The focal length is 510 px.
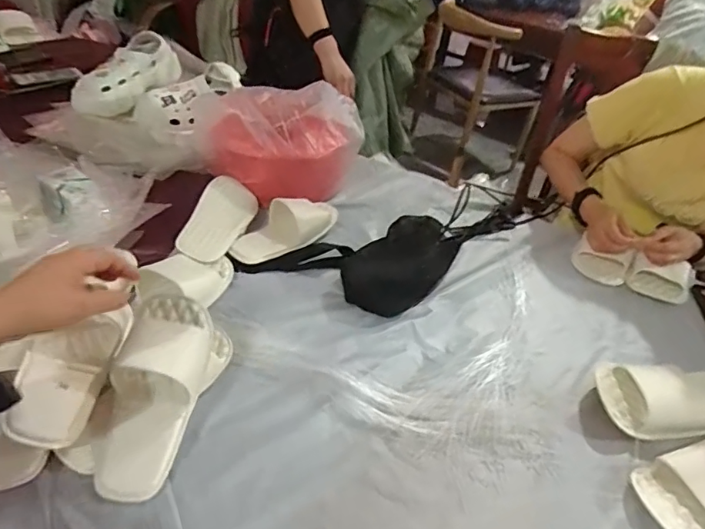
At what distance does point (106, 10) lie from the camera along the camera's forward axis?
6.940ft

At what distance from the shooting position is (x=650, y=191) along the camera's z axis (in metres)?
0.98

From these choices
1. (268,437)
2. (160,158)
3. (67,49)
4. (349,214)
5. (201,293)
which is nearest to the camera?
(268,437)

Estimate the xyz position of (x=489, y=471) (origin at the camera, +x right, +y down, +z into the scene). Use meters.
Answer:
(0.161, 0.242, 0.599)

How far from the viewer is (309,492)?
1.818 feet

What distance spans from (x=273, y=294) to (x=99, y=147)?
1.946 ft

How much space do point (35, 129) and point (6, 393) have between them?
2.880ft

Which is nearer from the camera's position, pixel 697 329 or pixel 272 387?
pixel 272 387

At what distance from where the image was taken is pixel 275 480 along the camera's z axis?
0.56 meters

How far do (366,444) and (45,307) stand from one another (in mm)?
372

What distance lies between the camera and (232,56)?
6.716 ft

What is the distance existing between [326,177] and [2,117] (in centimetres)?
74.1

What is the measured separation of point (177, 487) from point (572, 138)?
3.291ft

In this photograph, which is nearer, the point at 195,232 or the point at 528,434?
the point at 528,434

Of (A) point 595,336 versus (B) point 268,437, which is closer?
(B) point 268,437

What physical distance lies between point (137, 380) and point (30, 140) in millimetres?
787

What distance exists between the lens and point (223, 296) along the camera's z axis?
791 mm

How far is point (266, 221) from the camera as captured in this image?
0.93 metres

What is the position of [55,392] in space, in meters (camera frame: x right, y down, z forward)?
(-0.323, 0.139, 0.561)

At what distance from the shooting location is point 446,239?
2.903 feet

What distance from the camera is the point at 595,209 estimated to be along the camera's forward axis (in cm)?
97.3

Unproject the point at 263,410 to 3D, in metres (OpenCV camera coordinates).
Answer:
(-0.111, 0.183, 0.641)

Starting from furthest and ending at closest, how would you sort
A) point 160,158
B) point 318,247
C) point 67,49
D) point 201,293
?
point 67,49 > point 160,158 > point 318,247 > point 201,293
